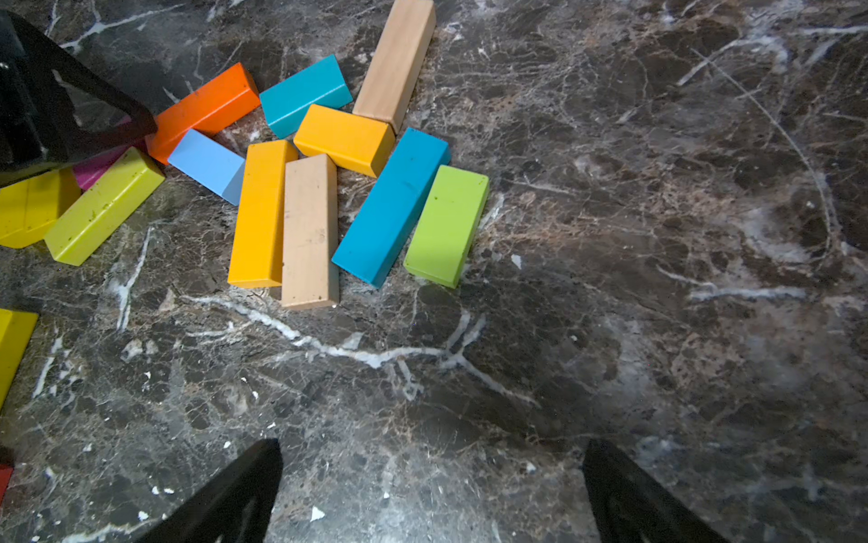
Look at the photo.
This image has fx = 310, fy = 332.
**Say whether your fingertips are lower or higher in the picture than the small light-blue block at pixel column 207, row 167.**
In the picture, the fingertips appear lower than the small light-blue block at pixel column 207, row 167.

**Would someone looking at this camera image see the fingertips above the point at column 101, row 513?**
Yes.

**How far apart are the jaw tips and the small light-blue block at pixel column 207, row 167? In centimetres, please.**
My estimate: 22.8 cm.

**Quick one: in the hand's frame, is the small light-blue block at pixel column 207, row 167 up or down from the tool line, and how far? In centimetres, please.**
Shift 5.8 cm up.

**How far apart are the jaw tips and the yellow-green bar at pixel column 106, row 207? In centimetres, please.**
My estimate: 28.4 cm.

